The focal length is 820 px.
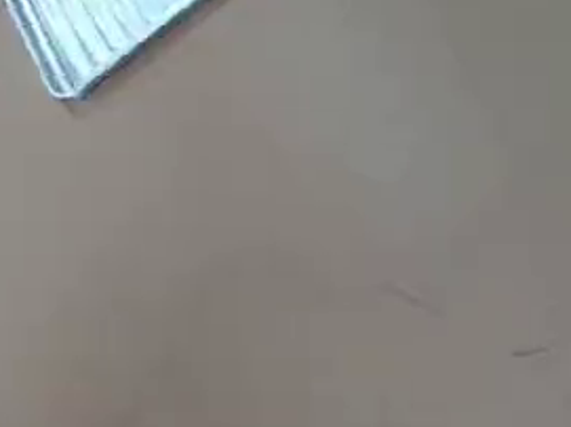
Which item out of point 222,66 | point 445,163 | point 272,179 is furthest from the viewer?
point 222,66

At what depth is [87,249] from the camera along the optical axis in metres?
0.617

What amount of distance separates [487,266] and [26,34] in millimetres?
510

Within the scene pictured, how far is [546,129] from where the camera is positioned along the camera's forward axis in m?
0.512

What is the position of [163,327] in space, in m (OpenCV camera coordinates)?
(-0.084, 0.078, 0.550)

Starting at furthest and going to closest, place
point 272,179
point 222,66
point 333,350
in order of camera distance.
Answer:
point 222,66 > point 272,179 > point 333,350

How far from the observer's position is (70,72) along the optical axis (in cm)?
73.0

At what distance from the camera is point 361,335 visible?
0.489m

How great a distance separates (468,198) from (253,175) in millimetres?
154

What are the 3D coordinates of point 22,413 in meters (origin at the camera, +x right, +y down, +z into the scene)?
(-0.189, 0.144, 0.559)

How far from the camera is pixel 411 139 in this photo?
54.8 centimetres

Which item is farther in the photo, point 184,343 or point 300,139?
point 300,139

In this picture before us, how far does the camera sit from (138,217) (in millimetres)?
612

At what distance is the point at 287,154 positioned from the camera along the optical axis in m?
0.584

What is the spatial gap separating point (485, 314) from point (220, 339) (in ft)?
0.542

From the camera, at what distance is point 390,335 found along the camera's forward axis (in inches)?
18.97

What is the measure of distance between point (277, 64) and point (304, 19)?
0.138 ft

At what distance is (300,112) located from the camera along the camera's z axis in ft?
1.966

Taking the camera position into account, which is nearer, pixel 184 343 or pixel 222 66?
pixel 184 343

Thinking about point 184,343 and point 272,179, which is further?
point 272,179

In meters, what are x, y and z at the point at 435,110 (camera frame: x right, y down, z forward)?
(0.095, -0.066, 0.553)

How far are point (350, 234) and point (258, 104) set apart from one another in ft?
0.478

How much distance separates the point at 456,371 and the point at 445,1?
27.3 centimetres
